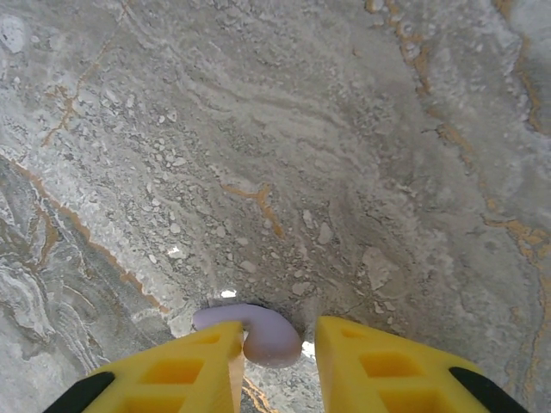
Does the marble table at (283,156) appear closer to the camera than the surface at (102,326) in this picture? yes
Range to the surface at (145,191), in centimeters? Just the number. 9.9
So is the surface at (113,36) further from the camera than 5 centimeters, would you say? yes
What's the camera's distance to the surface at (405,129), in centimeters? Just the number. 7.7
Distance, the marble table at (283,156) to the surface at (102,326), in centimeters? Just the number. 8.8
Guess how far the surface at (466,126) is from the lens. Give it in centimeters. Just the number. 7.4
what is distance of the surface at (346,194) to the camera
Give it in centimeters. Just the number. 8.4
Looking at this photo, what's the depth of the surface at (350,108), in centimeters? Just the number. 7.9
